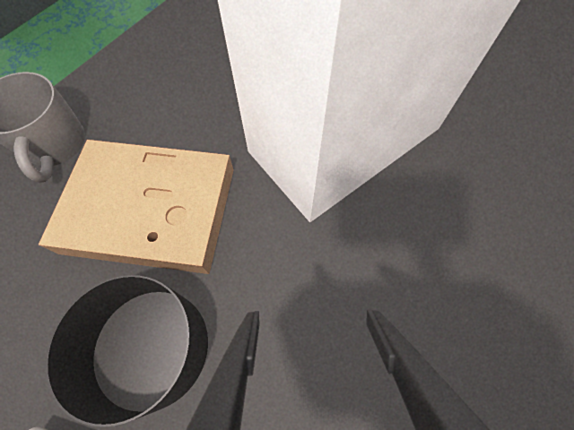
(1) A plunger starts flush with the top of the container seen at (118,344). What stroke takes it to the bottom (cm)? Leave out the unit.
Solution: 5.5
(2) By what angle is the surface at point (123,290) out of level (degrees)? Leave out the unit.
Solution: 90
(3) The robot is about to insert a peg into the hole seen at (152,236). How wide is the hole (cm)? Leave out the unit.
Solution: 0.9
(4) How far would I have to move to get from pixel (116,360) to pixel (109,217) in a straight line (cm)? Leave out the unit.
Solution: 12.0
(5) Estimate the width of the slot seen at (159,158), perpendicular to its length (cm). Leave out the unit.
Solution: 1.1
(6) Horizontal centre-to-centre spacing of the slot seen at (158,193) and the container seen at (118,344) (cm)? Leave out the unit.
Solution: 13.1
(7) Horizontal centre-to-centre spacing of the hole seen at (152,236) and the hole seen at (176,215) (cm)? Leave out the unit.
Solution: 2.7
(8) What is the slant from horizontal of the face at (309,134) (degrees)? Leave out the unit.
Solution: 90
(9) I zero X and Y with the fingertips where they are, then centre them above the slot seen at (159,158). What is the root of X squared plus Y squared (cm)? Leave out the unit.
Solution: 21.2
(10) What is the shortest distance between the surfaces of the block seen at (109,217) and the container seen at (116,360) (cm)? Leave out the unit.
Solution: 2.0
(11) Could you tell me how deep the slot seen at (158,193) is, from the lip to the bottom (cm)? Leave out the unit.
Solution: 0.4
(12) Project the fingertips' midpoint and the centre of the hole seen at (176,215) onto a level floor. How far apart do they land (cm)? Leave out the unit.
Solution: 15.1
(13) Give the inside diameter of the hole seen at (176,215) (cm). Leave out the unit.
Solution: 1.9
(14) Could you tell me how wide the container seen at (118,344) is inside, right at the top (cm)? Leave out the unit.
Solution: 9.2
